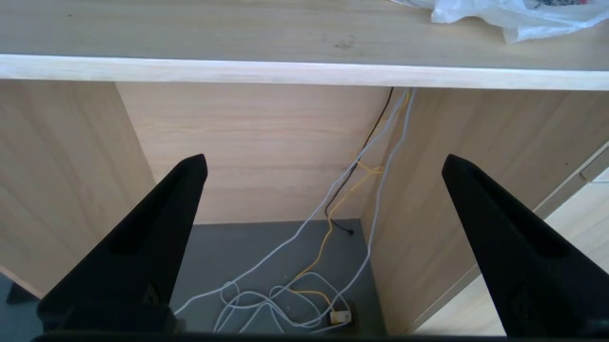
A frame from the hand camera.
What distance is the spot at pixel (496, 67) from the camera at? No need to be exact.
Answer:
0.23 m
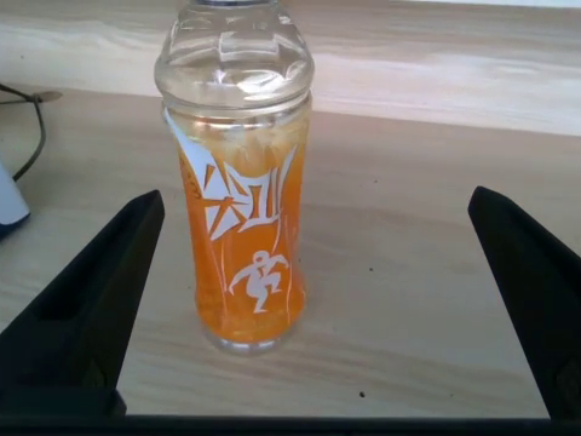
What distance is the spot at pixel (506, 168) from the camera at? No need to be exact.
Answer:
0.44 m
